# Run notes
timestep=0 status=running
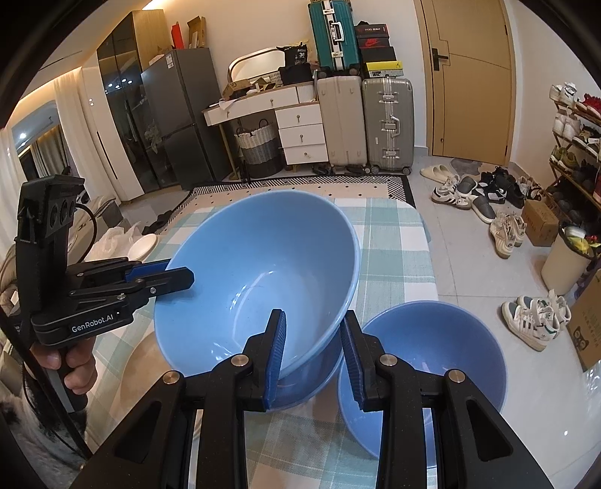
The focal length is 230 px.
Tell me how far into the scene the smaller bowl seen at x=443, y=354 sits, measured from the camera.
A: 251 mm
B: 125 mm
A
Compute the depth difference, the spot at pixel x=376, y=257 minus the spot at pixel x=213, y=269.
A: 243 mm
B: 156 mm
A
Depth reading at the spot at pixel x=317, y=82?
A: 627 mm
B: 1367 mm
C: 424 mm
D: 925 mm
B
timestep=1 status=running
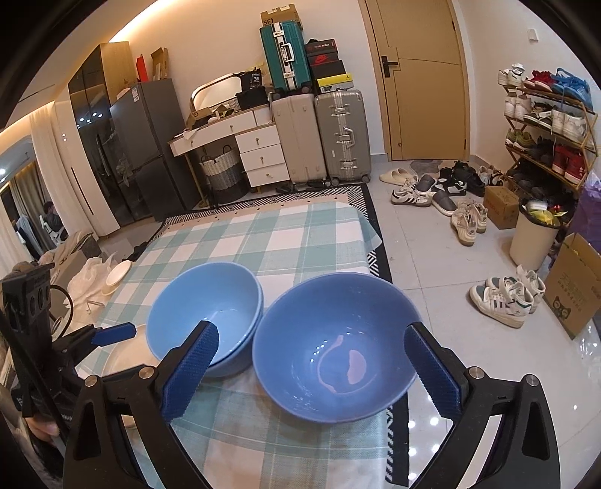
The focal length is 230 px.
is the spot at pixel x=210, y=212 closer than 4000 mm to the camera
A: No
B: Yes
B
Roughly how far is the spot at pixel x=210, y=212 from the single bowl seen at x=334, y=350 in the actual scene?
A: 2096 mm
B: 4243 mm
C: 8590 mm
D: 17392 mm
A
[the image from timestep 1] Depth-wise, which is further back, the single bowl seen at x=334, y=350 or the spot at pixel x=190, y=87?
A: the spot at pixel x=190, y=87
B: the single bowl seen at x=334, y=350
A
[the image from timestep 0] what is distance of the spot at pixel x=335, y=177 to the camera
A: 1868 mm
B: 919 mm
A
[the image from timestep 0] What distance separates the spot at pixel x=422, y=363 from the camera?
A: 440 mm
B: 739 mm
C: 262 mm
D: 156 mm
C
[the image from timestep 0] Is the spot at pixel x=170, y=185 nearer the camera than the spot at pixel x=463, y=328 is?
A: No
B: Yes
A
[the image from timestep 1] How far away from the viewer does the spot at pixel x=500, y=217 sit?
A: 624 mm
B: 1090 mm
B
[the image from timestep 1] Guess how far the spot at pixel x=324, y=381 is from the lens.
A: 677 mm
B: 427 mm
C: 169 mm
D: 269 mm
D
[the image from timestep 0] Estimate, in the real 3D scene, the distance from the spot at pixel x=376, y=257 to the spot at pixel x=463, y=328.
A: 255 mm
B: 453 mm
A
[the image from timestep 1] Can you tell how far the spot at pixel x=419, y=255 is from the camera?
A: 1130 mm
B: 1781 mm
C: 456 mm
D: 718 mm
A
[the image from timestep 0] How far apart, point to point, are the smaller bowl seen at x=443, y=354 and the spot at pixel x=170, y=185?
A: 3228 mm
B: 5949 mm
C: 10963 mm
A
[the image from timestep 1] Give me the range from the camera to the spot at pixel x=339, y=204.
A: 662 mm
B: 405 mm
A
